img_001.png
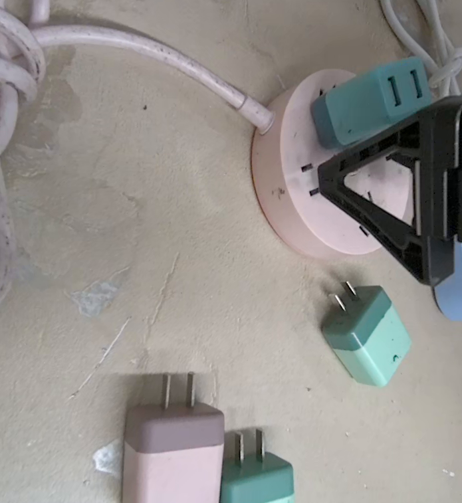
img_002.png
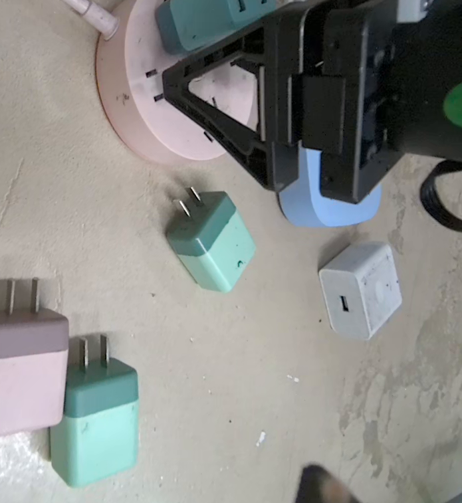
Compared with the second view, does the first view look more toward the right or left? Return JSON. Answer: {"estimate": "left"}
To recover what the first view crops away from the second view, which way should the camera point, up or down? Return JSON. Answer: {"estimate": "down"}
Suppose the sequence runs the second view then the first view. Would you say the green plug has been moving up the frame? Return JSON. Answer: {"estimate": "no"}
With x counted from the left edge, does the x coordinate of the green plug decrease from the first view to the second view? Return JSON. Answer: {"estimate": "yes"}
